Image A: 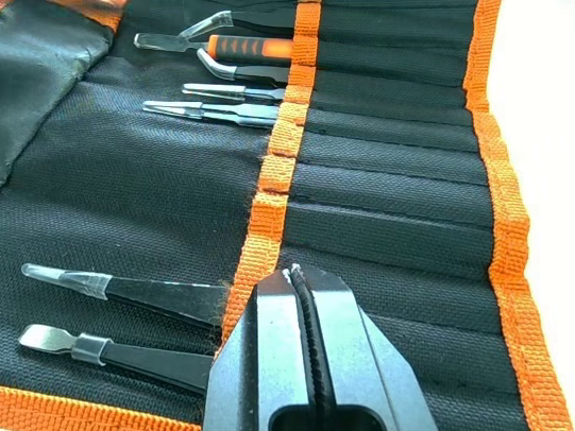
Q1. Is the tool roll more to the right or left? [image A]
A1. right

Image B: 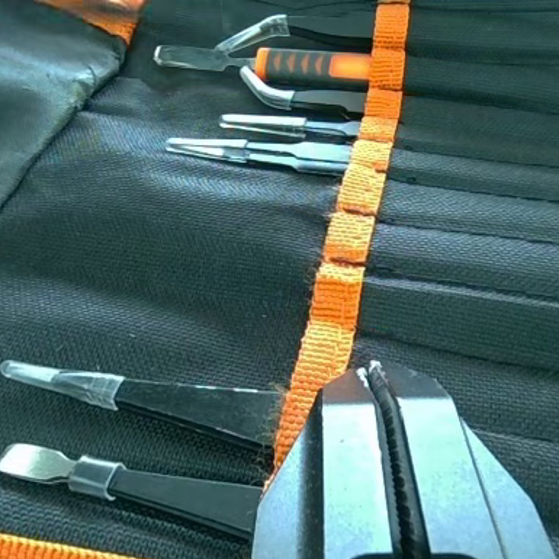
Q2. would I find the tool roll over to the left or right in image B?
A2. right

